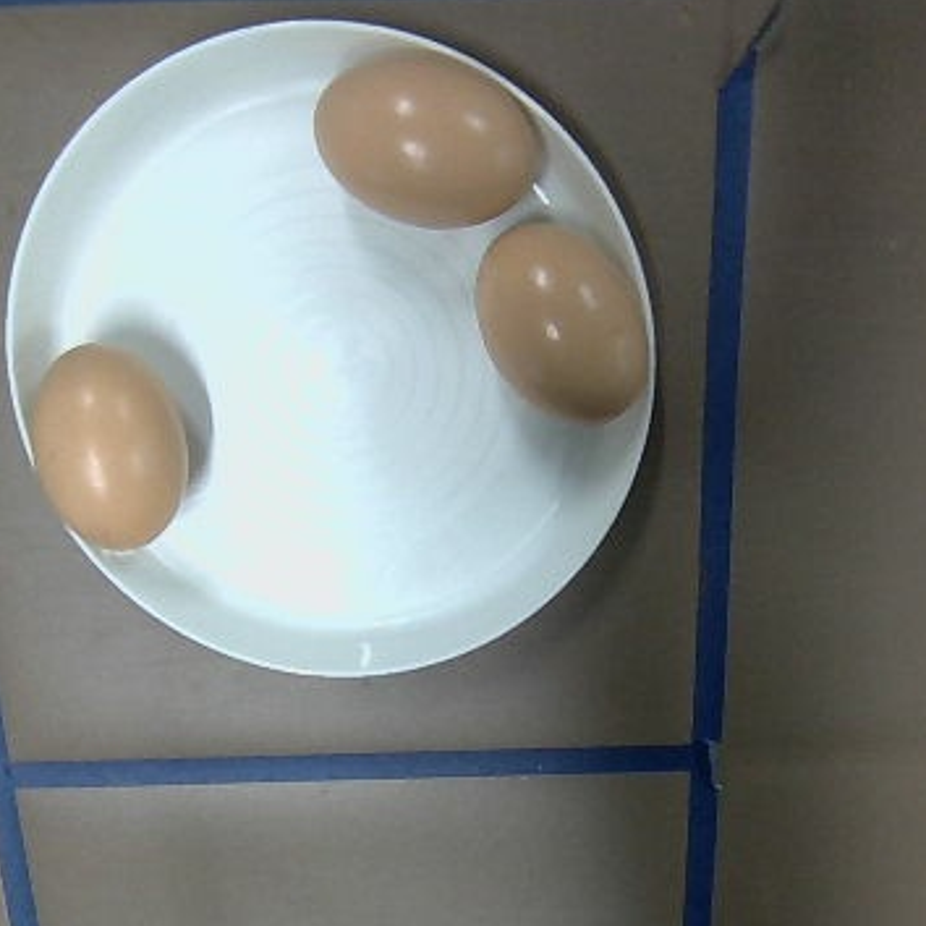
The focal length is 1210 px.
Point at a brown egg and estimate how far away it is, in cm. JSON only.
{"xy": [422, 134], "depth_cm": 30.9}
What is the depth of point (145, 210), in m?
0.341
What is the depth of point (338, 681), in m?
0.394
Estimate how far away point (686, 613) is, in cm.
38.7
